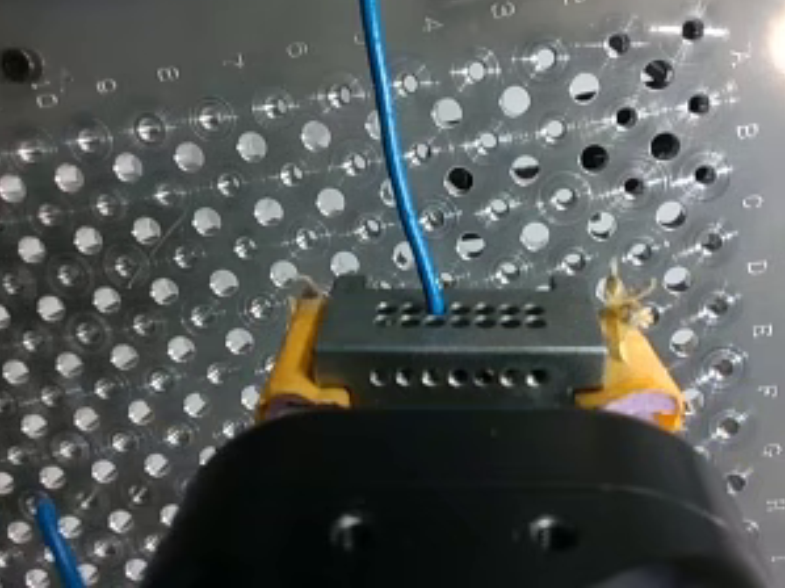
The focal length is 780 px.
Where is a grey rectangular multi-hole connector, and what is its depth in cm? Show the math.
Pixel: (510, 350)
Edge pixels: (319, 340), (602, 344)
Apparent size = √((602 − 319)² + (344 − 340)²) = 283 px
Physical size ≈ 4.1 cm
Distance from the camera = focal length × physical size ÷ apparent size = 780 × 4.1 ÷ 283 = 11.3 cm
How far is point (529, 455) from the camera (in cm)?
8.1
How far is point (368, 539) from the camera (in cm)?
7.3
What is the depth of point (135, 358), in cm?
26.3
